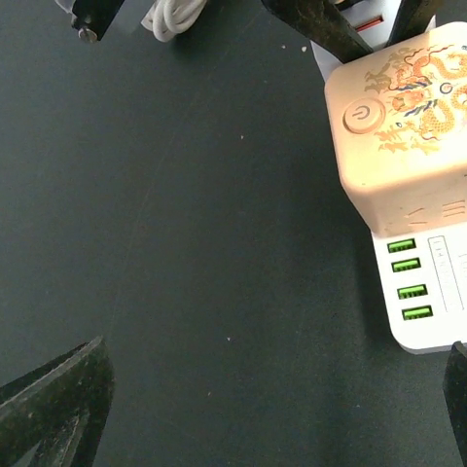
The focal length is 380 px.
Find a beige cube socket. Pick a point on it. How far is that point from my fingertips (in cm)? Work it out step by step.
Where the fingertips would meet: at (279, 368), depth ~ 9.6 cm
Beige cube socket: at (424, 126), depth ~ 12.4 cm
Forward = object depth - fingertip depth = 12.4 - 9.6 = 2.8 cm
Right of the fingertips ~ 4.8 cm
Down from the fingertips ~ -6.9 cm
Total distance = sqrt(forward**2 + right**2 + down**2) = sqrt(2.8**2 + 4.8**2 + (-6.9)**2) = 8.9 cm
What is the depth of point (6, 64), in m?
0.42
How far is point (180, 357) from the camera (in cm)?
23.2
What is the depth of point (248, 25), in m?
0.30
